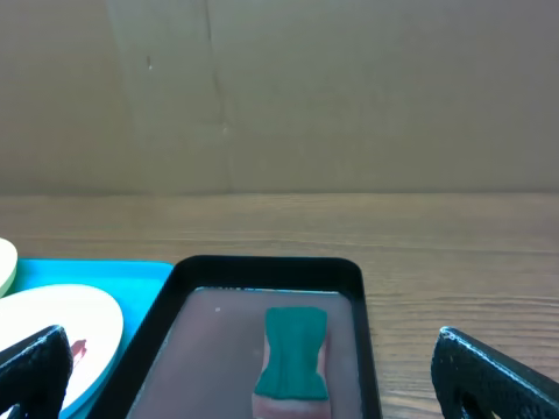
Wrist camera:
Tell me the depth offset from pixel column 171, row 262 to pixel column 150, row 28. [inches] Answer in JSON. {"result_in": 3.0}
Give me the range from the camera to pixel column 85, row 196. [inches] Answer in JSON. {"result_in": 27.0}
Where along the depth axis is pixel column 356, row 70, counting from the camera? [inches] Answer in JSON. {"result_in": 21.2}
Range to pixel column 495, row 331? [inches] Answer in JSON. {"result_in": 13.5}
